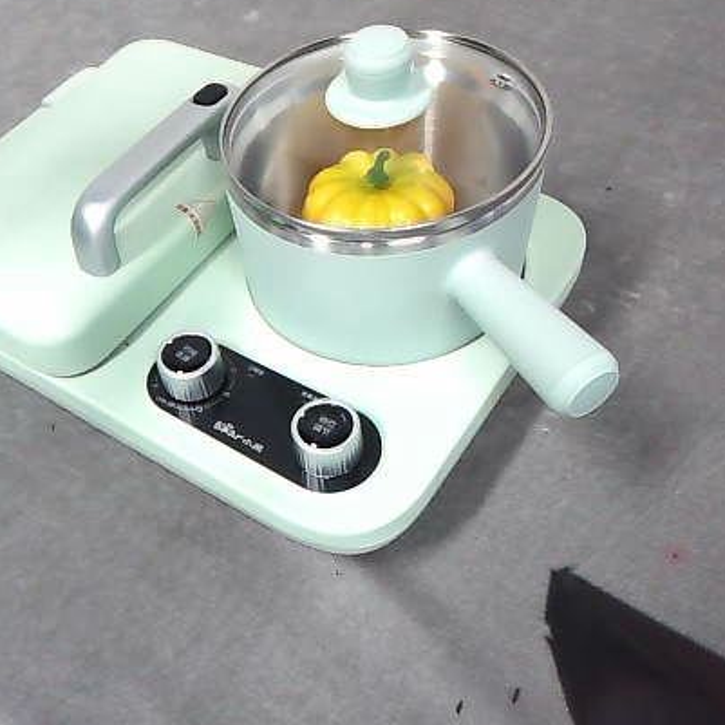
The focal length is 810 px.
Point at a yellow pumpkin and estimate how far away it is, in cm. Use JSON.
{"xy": [382, 188], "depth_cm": 42.3}
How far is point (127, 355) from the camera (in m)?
0.44
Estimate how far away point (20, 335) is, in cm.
42.4
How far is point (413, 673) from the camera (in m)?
0.38
